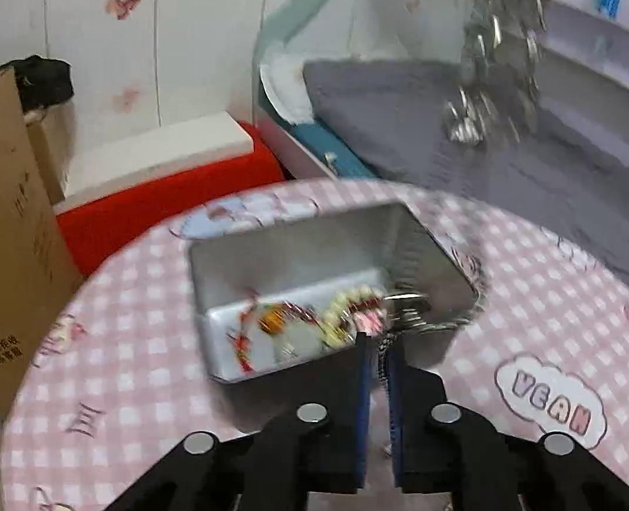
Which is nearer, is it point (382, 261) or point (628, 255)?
point (382, 261)

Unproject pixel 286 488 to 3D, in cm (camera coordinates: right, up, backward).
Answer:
(-0.7, -4.2, -5.6)

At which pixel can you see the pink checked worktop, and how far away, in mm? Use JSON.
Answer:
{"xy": [524, 289], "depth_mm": 272}

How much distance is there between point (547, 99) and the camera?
135.1 centimetres

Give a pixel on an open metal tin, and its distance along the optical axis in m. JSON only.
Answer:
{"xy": [235, 265], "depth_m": 0.227}

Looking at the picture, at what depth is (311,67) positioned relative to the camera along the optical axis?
112.8 centimetres

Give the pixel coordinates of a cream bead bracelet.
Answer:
[344, 312]

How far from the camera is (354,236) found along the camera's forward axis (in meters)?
0.247

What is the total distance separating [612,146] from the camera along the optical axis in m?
1.108

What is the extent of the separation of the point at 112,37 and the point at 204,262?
1169mm

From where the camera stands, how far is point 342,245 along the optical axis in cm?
24.9

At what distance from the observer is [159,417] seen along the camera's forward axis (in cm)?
18.9

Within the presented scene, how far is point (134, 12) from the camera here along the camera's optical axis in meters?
0.889

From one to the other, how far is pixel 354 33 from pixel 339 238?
1416mm

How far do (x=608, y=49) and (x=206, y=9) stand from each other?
5.143 ft

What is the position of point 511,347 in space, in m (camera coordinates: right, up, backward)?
(0.140, -0.068, -0.230)

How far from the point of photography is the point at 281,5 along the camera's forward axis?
111.1 cm

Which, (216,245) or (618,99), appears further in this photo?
(618,99)

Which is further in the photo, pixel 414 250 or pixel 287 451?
pixel 414 250

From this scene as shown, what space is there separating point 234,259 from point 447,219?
0.704ft
